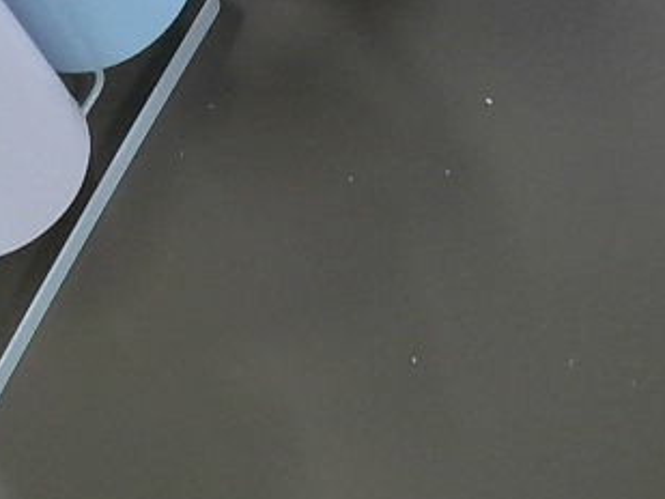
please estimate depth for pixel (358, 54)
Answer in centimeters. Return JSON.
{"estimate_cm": 42.4}
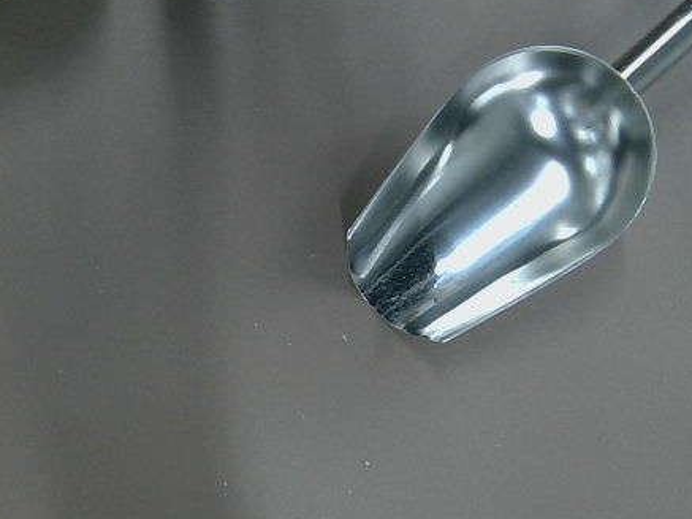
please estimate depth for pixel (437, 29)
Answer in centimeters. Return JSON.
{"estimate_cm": 37.0}
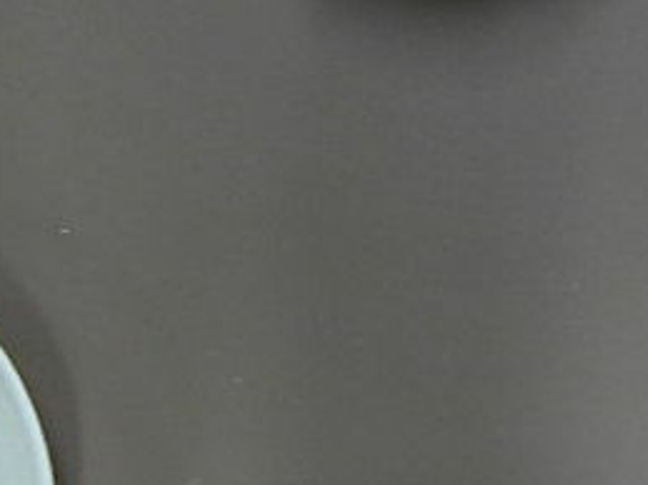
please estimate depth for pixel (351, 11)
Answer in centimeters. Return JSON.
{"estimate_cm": 39.9}
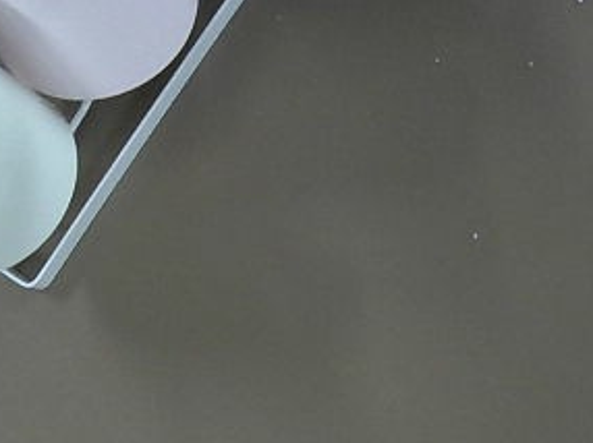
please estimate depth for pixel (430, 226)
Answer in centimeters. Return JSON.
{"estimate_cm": 40.6}
